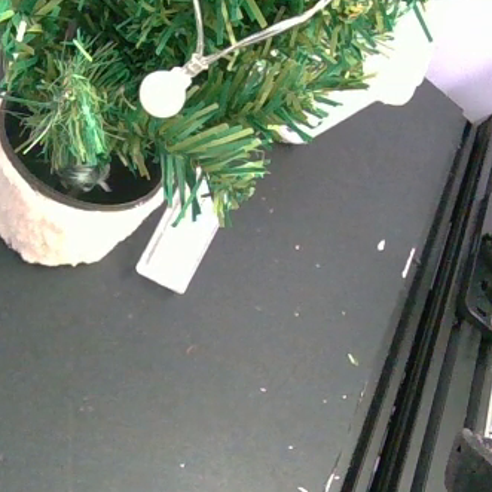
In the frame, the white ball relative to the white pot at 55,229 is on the right.
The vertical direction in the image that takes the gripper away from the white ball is down.
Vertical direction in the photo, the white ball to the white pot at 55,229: down.
